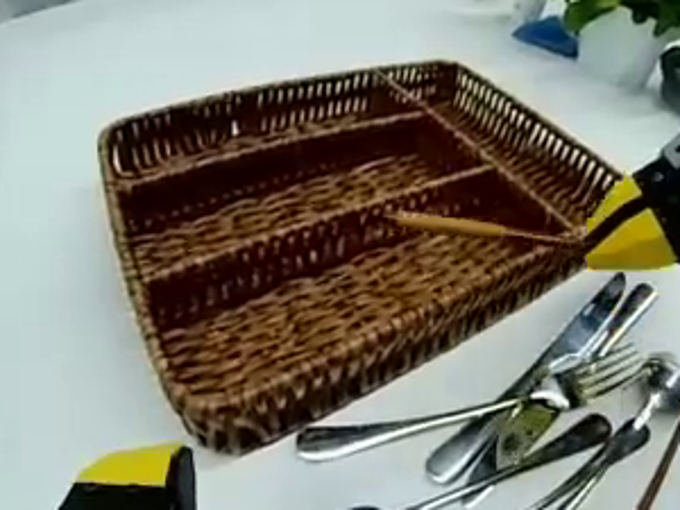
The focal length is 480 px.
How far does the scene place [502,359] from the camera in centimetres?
26.9

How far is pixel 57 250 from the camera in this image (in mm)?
305

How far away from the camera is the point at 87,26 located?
632mm

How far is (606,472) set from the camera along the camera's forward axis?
212 millimetres

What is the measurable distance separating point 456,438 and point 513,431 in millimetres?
32

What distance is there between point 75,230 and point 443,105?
0.37 m

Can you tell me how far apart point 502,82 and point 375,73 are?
0.23 m

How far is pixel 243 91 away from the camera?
37.3 centimetres

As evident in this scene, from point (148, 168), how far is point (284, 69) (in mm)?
240

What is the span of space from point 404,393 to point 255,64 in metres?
0.43

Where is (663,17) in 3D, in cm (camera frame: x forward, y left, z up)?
(46.6, -41.1, 31.7)

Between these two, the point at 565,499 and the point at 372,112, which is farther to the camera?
the point at 372,112

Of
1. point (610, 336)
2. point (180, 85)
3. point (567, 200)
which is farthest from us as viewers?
point (180, 85)

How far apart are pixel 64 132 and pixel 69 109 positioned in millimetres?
49

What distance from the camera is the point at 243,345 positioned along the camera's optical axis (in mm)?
260

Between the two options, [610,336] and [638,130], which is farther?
[638,130]

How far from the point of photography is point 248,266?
266 millimetres

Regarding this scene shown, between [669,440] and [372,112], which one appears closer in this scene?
[669,440]

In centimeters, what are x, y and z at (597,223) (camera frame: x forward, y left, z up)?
(22.9, -13.7, 1.6)

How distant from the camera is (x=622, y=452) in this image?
0.714ft

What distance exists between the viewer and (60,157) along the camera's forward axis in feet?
1.25

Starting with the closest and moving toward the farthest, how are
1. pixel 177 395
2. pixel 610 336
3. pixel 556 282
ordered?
pixel 177 395
pixel 610 336
pixel 556 282

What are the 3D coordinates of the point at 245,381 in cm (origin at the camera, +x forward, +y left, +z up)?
(24.4, 5.1, -6.6)
